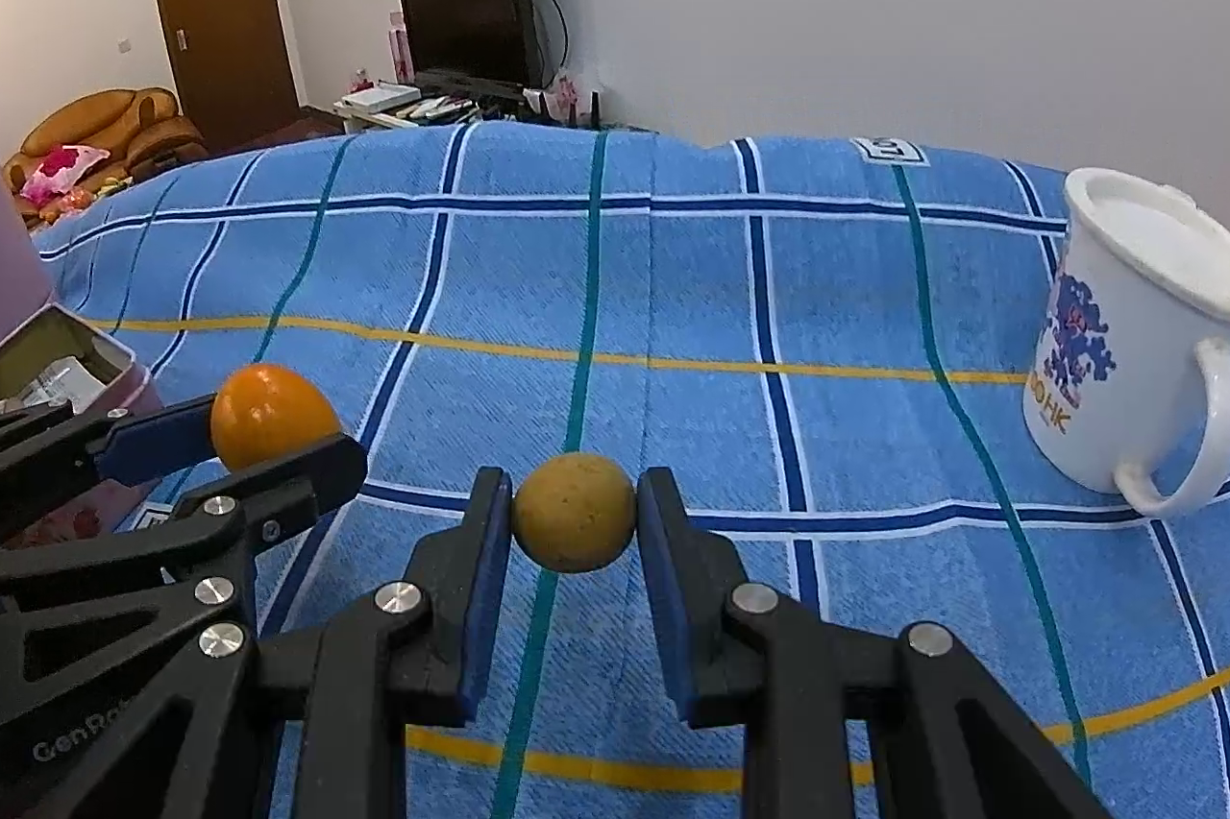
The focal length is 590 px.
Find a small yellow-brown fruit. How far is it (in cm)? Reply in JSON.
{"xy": [575, 525], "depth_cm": 10.9}
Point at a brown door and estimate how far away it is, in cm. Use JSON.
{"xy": [221, 8], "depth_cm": 311.5}
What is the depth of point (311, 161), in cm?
32.3
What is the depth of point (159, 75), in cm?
304.1
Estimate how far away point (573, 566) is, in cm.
11.1
